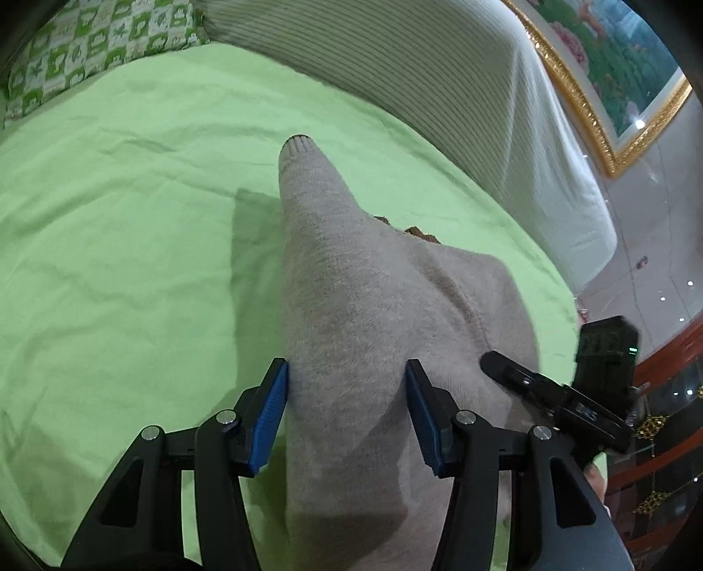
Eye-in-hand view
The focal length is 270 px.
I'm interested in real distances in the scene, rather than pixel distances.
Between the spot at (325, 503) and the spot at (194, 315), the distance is 0.125 m.
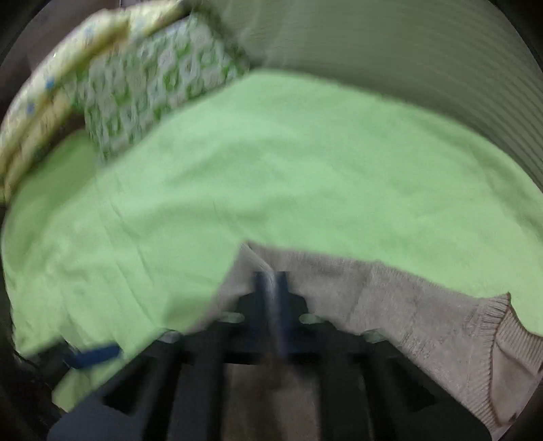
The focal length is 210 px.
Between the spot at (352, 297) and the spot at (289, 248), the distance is 0.045 m.
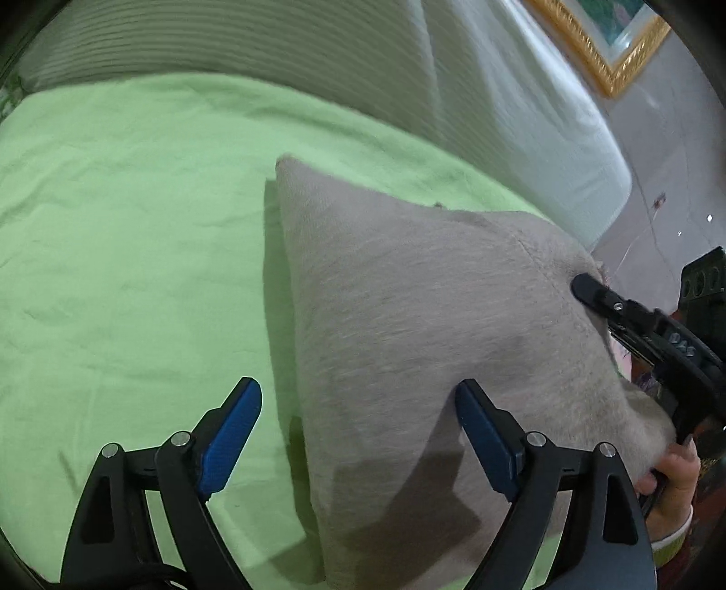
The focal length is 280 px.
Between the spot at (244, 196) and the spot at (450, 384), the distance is 0.211 m.
